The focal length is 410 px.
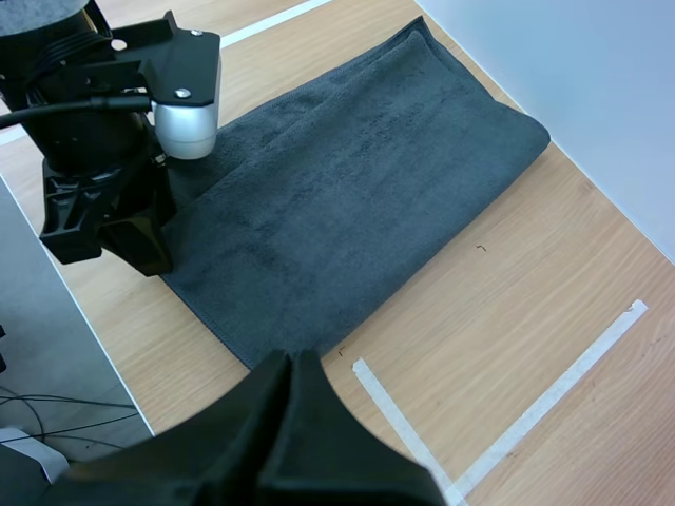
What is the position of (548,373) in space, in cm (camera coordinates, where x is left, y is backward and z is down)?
(-17.4, -33.7, 9.7)

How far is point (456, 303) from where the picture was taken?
34.8 cm

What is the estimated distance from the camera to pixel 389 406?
1.021 feet

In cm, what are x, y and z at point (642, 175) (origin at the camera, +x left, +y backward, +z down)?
(-27.4, -36.6, -7.4)

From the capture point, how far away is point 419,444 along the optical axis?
30.5 cm

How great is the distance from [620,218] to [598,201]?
26mm

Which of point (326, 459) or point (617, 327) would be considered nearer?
point (326, 459)

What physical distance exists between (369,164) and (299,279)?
0.130 metres

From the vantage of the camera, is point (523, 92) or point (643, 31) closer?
point (643, 31)

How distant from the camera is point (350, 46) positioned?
429 millimetres

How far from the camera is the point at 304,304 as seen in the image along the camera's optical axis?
1.073ft

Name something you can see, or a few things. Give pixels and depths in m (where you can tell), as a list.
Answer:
- towel (359,179): 0.374 m
- single dark wedge (293,357)

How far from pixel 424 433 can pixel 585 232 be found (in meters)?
0.247

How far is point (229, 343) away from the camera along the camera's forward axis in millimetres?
303

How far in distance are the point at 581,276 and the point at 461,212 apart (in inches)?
4.92

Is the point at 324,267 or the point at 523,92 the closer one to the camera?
the point at 324,267

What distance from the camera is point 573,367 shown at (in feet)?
1.122

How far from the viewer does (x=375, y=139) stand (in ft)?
1.282
